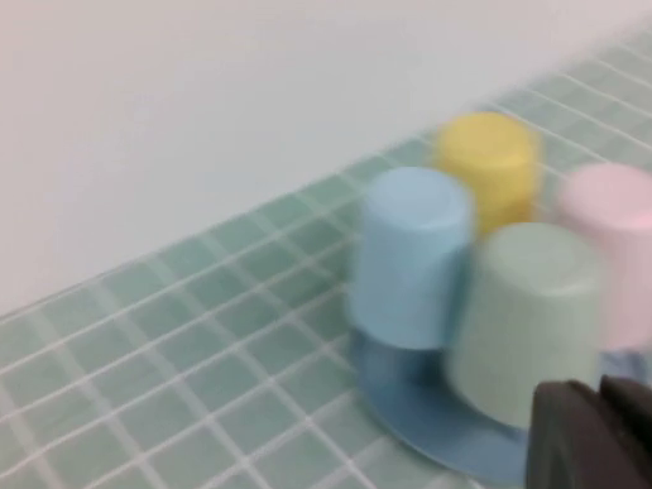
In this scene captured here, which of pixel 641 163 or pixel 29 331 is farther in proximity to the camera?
pixel 641 163

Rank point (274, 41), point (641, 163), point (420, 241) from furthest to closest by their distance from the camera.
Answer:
point (641, 163) > point (274, 41) > point (420, 241)

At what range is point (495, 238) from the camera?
381 millimetres

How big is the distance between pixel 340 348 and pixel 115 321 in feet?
0.527

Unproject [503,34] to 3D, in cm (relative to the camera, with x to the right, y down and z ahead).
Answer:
(16.6, -19.7, 73.1)

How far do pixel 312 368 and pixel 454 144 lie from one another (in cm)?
17.1

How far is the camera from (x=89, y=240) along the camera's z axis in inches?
21.41

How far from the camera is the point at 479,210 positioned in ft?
1.481

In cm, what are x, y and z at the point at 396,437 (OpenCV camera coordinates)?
(4.1, 11.4, 45.6)

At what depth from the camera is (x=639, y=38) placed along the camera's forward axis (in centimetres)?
83.9

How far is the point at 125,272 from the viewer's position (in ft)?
1.890

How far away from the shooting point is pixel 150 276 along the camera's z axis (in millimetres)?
574

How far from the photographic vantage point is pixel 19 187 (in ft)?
1.596

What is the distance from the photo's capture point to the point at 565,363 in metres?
0.372

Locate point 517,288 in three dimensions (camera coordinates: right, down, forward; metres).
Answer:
(0.088, 0.020, 0.360)

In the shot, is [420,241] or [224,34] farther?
[224,34]

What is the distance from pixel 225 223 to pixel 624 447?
542 millimetres

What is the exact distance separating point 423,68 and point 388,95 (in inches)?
1.69

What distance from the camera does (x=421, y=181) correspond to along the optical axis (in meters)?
0.429

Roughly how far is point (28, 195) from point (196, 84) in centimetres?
13.6

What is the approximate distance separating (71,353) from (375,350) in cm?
20.7

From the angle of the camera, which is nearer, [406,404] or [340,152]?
[406,404]

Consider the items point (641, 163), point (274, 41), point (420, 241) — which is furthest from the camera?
point (641, 163)
